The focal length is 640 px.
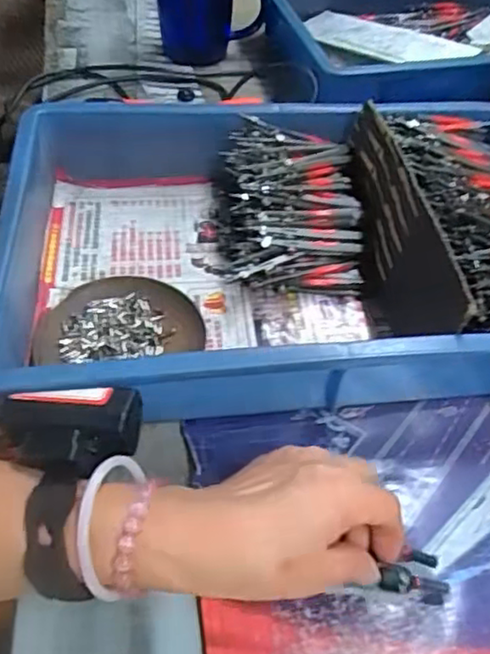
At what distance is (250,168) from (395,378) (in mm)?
218

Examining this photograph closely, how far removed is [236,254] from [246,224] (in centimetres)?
3.1

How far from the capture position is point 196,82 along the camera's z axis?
72.5cm

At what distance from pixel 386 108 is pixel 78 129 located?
279 millimetres

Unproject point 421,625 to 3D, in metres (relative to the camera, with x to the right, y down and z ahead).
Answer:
(0.099, 0.163, 0.369)

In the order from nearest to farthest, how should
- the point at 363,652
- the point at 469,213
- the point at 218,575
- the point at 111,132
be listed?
the point at 218,575 → the point at 363,652 → the point at 469,213 → the point at 111,132

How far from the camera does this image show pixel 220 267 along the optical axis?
0.530 metres

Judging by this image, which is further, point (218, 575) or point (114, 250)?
point (114, 250)

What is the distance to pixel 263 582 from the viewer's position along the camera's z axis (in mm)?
310

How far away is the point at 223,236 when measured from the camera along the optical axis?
0.540 meters

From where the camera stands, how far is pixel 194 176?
0.596m

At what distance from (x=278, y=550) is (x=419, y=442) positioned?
173 mm

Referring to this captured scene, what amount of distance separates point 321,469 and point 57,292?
274mm

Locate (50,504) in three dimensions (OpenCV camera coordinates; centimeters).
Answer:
(-9.0, 8.1, 32.0)

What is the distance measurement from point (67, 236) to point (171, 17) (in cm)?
36.3

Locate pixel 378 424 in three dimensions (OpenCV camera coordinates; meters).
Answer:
(0.096, 0.068, 0.462)

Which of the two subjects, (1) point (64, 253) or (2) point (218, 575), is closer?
(2) point (218, 575)

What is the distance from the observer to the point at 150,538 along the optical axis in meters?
0.311

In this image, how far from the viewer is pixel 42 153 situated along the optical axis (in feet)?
1.861

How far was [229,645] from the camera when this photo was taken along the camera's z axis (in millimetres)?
358

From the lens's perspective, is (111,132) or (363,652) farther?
(111,132)

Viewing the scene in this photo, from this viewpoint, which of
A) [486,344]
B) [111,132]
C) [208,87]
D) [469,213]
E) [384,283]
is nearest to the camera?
[486,344]

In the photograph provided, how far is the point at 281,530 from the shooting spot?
12.39 inches
